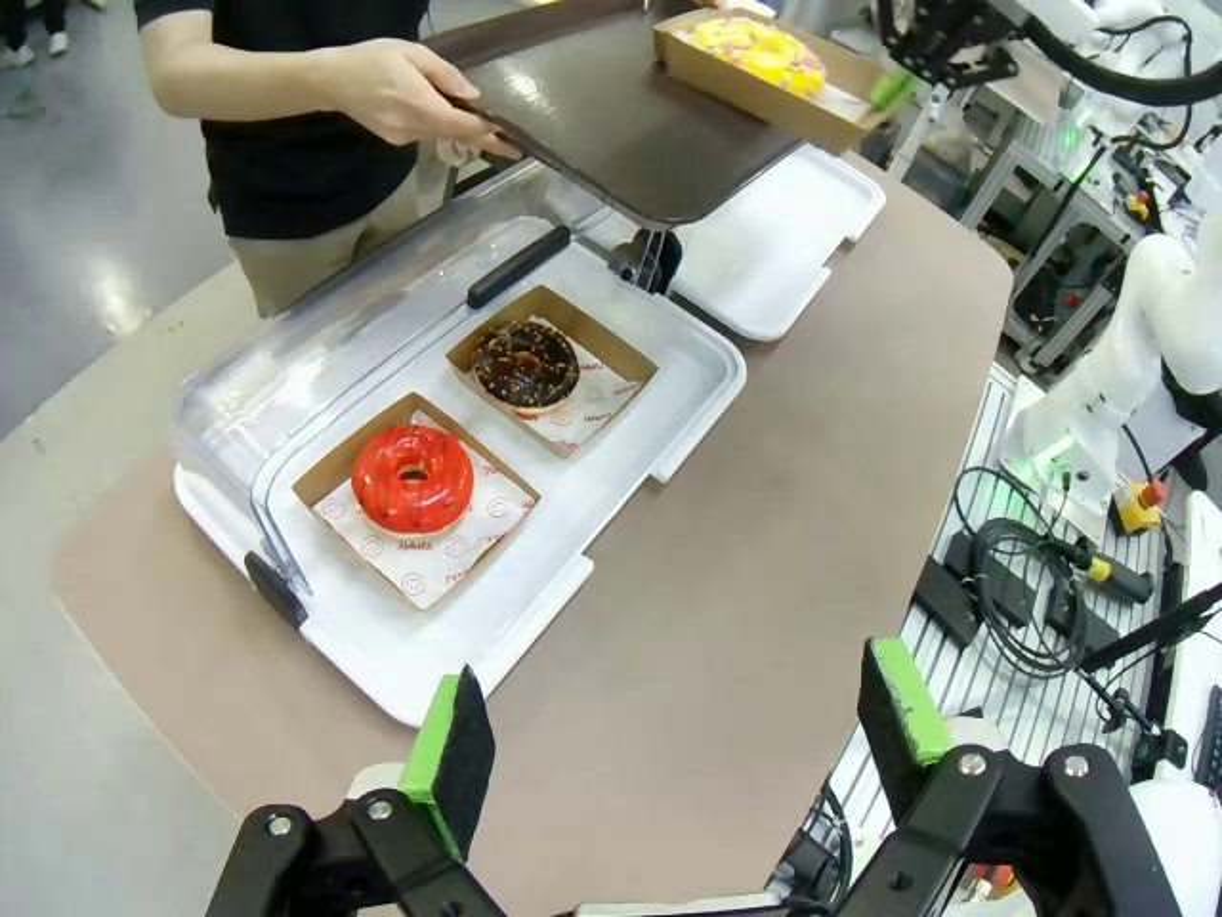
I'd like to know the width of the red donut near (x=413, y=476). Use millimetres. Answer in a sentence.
To fit around the red donut near (x=413, y=476), the fingers should spread 92 millimetres.

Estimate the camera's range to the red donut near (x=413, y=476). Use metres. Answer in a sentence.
In camera coordinates, the red donut near (x=413, y=476) has a depth of 0.511 metres.

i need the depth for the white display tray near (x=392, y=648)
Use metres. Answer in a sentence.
Measured from the camera, the white display tray near (x=392, y=648) is 0.459 metres away.

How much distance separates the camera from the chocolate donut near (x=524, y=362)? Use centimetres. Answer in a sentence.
In camera coordinates, the chocolate donut near (x=524, y=362) has a depth of 59.2 centimetres.

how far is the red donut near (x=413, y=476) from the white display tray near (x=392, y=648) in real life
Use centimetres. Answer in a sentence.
The white display tray near (x=392, y=648) and the red donut near (x=413, y=476) sit about 13.1 centimetres from each other.

